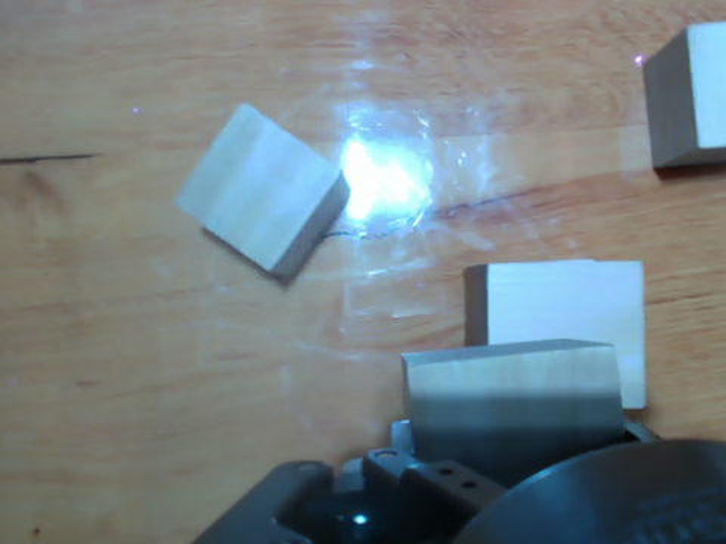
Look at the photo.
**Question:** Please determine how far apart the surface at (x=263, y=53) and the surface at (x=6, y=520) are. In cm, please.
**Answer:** Looks like 29.9 cm.

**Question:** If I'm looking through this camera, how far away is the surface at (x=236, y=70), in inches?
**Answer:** The depth is 15.4 in.

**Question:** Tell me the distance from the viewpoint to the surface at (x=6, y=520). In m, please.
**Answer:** The surface at (x=6, y=520) sits about 0.393 m away.

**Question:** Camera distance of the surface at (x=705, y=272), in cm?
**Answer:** 37.7 cm.

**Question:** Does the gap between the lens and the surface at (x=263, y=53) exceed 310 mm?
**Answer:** yes

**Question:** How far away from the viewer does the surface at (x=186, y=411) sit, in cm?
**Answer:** Depth: 39.0 cm.

